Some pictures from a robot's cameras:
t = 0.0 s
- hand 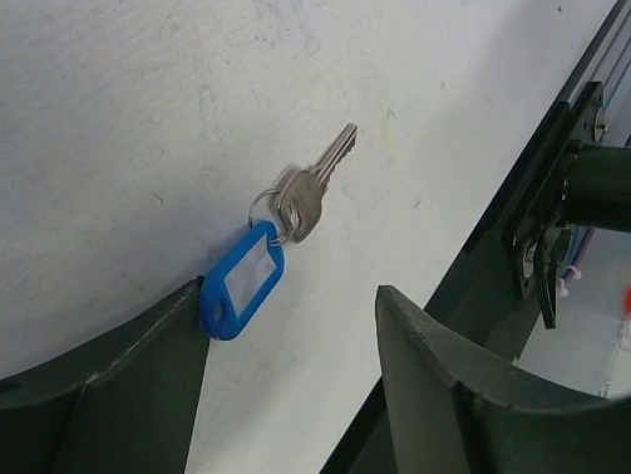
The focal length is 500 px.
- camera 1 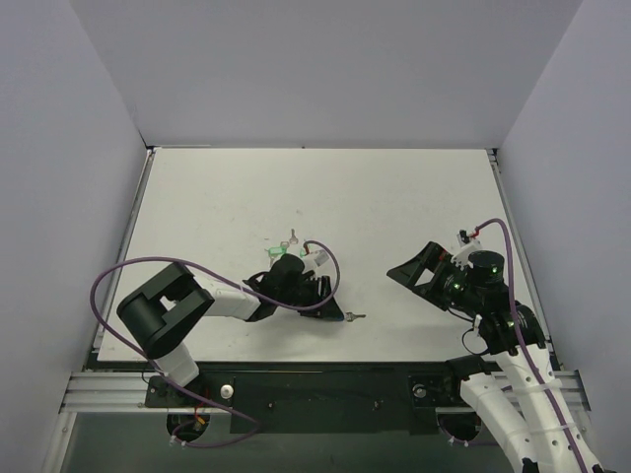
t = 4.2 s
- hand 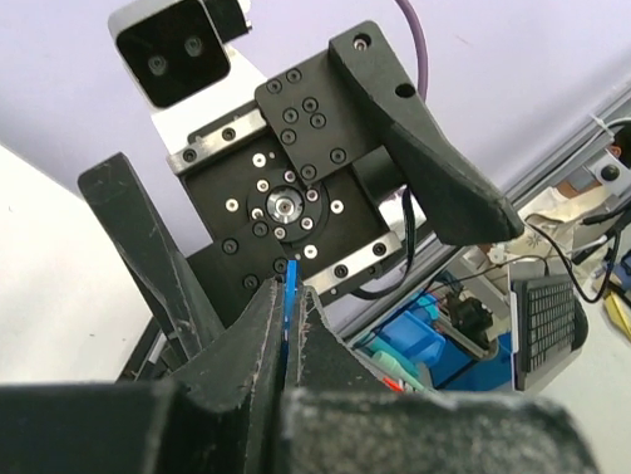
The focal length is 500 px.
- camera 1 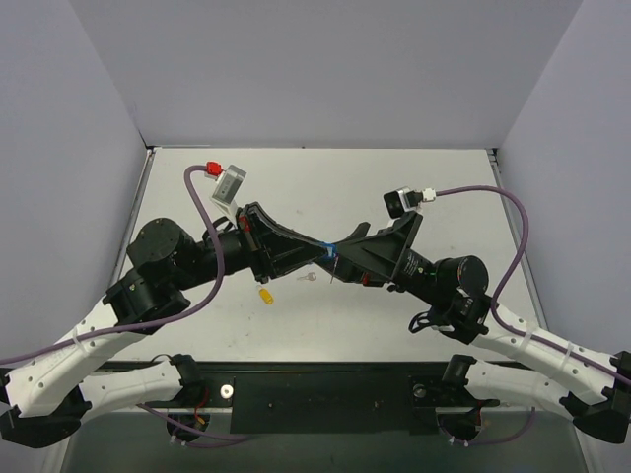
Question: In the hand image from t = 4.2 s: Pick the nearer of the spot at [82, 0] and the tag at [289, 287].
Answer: the tag at [289, 287]

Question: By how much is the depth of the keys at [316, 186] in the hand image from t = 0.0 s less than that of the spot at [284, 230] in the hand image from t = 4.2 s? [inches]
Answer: 1.8 inches

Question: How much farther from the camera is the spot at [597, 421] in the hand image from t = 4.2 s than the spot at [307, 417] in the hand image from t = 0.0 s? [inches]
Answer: 81.3 inches

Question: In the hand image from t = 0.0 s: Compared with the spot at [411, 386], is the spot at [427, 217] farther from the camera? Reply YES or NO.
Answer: YES

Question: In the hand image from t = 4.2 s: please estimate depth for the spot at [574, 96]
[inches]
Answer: 26.7 inches

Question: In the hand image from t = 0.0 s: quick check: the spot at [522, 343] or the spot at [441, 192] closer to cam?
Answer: the spot at [441, 192]

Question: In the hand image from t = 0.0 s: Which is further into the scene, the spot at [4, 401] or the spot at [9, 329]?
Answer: the spot at [9, 329]

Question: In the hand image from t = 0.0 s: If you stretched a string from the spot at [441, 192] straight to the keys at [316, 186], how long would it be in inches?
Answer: 3.8 inches

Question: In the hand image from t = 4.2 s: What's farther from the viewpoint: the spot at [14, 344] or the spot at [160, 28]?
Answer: the spot at [14, 344]

